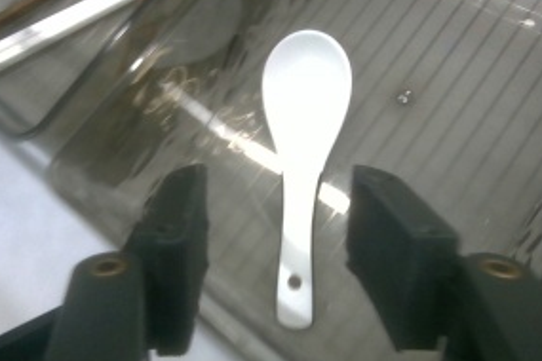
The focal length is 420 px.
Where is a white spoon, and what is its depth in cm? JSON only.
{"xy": [301, 145], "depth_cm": 19.2}
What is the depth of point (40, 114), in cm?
23.8
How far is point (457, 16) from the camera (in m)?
0.215
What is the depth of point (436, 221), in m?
0.076
